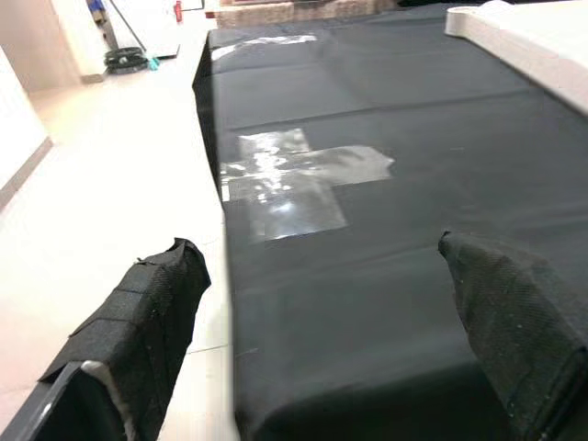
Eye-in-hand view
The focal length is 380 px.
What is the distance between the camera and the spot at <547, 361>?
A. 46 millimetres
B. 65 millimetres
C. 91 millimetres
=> B.
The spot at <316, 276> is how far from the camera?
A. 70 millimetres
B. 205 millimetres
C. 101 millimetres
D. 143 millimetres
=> B.
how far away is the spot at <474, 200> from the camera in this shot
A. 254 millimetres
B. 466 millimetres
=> A.
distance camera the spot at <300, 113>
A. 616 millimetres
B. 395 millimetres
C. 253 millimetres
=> B.
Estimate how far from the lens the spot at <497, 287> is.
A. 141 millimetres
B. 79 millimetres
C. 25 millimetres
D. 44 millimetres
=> B.
